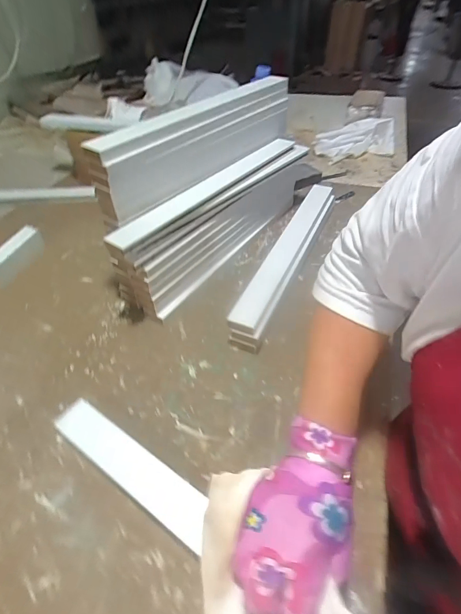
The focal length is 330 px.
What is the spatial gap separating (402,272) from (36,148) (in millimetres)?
1285

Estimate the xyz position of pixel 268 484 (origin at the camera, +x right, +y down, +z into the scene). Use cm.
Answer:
(3.3, 15.2, 28.6)

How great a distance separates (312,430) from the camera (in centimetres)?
29.8

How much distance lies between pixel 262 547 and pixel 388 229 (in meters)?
0.261

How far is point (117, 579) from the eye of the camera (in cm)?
29.9

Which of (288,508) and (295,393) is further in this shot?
(295,393)

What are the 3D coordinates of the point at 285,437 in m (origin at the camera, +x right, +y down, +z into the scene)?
(0.063, 0.149, 0.383)

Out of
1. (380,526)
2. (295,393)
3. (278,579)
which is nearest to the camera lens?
(278,579)

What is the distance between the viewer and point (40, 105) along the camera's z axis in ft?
4.103

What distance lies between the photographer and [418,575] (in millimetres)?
243

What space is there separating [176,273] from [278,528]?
1.188ft

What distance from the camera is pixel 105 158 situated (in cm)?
41.3

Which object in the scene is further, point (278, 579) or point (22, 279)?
point (22, 279)

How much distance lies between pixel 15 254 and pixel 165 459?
0.464m

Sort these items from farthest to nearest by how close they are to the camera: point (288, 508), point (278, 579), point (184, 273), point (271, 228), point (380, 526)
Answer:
point (271, 228) > point (184, 273) > point (380, 526) > point (288, 508) > point (278, 579)

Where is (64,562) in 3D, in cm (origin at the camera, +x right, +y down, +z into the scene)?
(-15.4, 23.6, 30.9)

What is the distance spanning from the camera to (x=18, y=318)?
0.522 m

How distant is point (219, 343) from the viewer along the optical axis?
0.492 meters

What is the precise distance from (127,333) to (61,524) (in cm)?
24.9

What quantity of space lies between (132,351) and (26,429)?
0.155 meters

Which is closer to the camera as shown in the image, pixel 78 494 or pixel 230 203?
pixel 78 494

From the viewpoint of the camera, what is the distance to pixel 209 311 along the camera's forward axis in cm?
53.4

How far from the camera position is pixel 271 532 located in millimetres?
253
